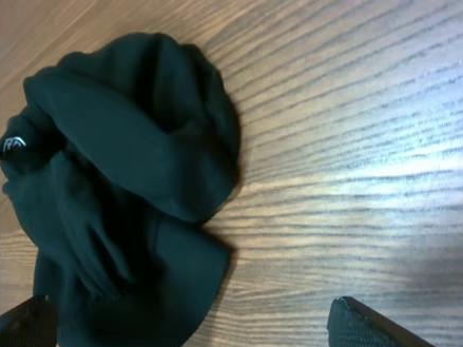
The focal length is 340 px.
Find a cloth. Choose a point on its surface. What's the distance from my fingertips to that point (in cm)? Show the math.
Where the fingertips would meet: pixel (191, 313), depth: about 9.5 cm
Cloth: pixel (116, 149), depth: about 22.0 cm
Ahead = object depth - fingertip depth = 22.0 - 9.5 = 12.5 cm
Right of the fingertips: about -4.8 cm
Down from the fingertips: about -6.0 cm
Distance = sqrt(ahead^2 + right^2 + down^2) = sqrt(12.5^2 + (-4.8)^2 + (-6.0)^2) = 14.7 cm
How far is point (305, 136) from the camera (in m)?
0.216
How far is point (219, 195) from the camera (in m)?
0.237
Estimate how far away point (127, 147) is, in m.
0.216
